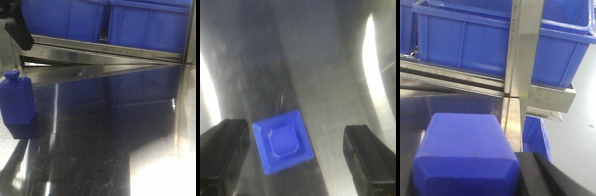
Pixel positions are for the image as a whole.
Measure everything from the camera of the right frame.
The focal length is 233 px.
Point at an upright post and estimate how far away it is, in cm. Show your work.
Position in the image: (521, 56)
Opposite edges: (505, 72), (531, 75)
Size in the image = sqrt((531 - 505)^2 + (75 - 72)^2) = 26 px
Real size ≈ 6.5 cm
Distance from the camera = focal length * real size / size in the image = 233 * 6.5 / 26 = 58.2 cm
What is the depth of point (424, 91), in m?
0.64
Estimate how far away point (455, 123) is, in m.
0.13
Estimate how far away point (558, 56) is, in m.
0.62
